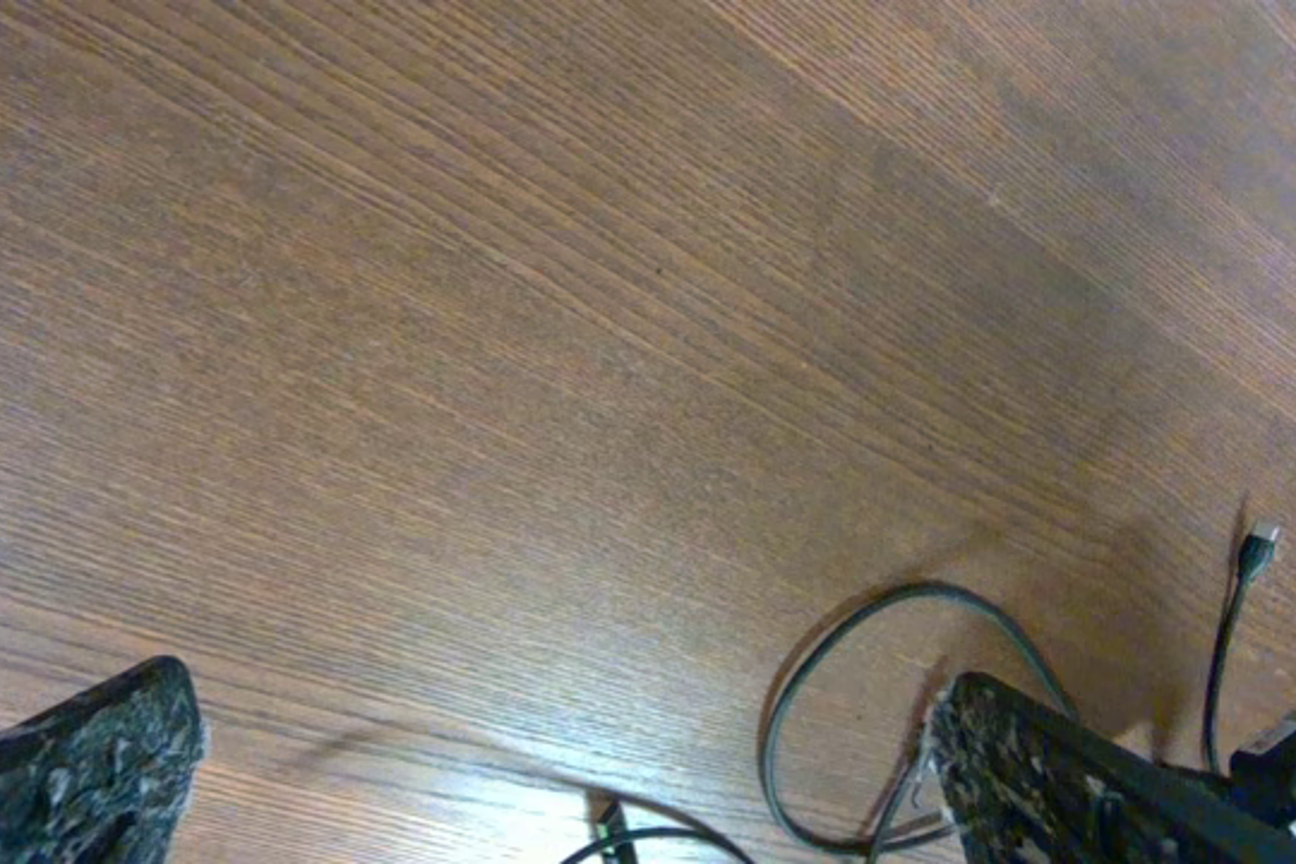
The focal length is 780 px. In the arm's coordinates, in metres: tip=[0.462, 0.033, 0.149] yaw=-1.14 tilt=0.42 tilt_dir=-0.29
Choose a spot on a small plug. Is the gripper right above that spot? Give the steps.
Small plug: pixel (1258, 550)
Where the gripper would land: (441, 471)
Gap right in the picture ≈ 0.369 m
Gap up in the picture ≈ -0.055 m
Picture right, in the arm's axes = (cos(yaw), sin(yaw)) = (cos(-1.14), sin(-1.14)) = (0.418, -0.909)
Picture up, in the arm's axes = (-sin(yaw), cos(yaw)) = (0.909, 0.418)
Move = gap right · picture right + gap up · picture up = 0.369 · (0.418, -0.909) + (-0.055) · (0.909, 0.418) = (0.104, -0.358) m
New position = tip + move = (0.462, 0.033) + (0.104, -0.358) = (0.566, -0.325) m
Distance to move = √(0.104² + (-0.358)²) = 0.373 m
Lined up (within 0.02 m)? 0.373 ≥ 0.02, so no
